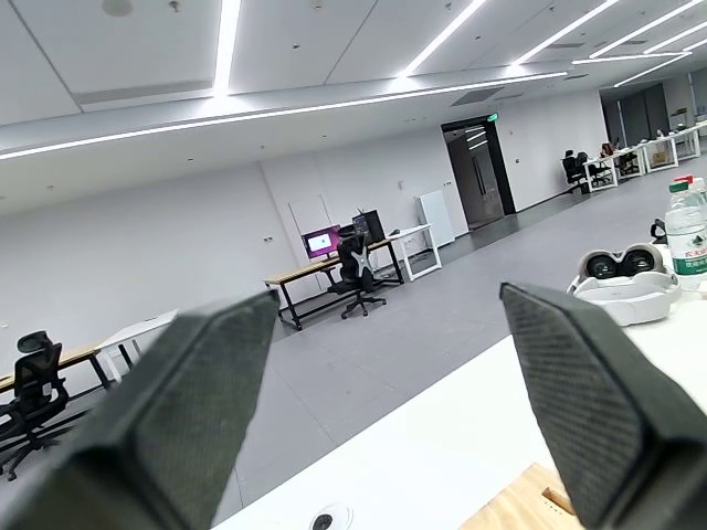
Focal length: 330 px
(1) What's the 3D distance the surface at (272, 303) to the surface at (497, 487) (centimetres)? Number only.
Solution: 43.2
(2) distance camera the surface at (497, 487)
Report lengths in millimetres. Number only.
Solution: 402
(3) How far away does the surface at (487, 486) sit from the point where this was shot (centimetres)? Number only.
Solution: 40.7
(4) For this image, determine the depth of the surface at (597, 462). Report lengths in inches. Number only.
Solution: 2.4
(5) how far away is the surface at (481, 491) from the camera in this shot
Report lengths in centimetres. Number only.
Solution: 40.3
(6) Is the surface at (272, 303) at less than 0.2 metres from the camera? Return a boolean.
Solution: true
